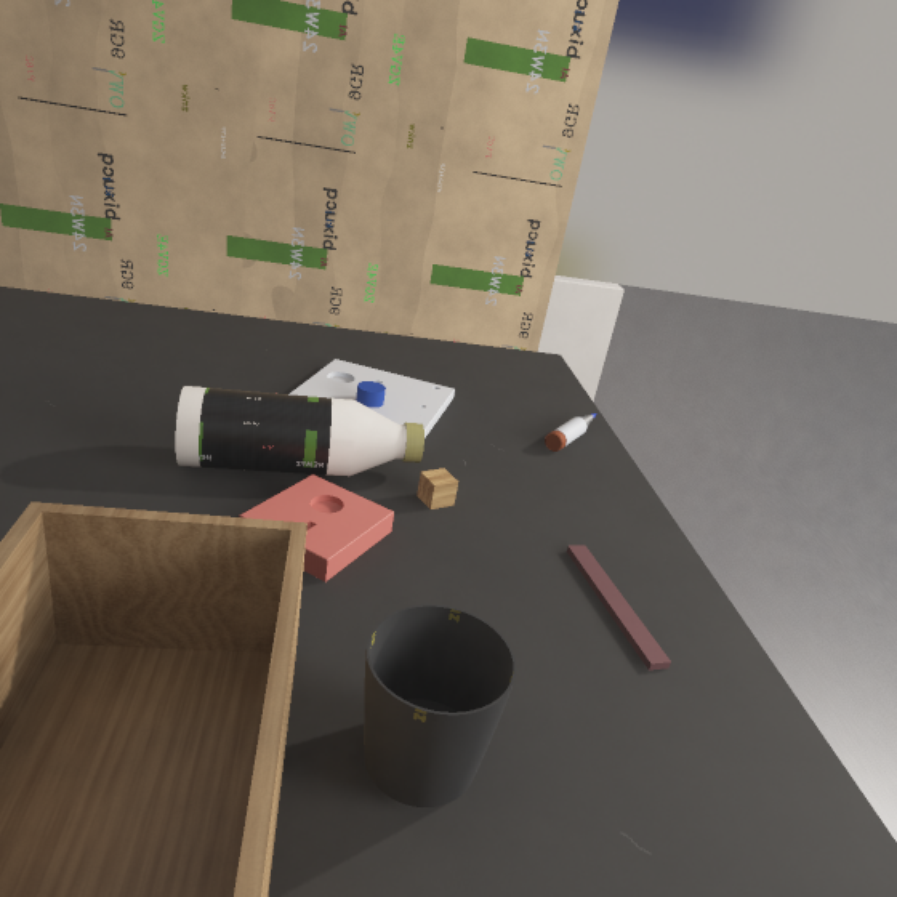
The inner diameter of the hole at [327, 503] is 0.022 meters.
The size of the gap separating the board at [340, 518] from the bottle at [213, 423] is 0.009 meters.
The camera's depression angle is 27°.
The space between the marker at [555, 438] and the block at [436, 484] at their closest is 0.137 meters.
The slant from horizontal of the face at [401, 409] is 0°.
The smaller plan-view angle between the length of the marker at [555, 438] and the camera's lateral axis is 56°.
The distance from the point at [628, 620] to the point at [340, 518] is 0.190 meters.
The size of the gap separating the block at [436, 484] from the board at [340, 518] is 0.043 meters.
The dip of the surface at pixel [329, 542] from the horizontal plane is 0°.
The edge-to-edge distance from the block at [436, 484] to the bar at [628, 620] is 0.089 meters.
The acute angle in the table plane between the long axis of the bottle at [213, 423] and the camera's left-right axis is 9°.
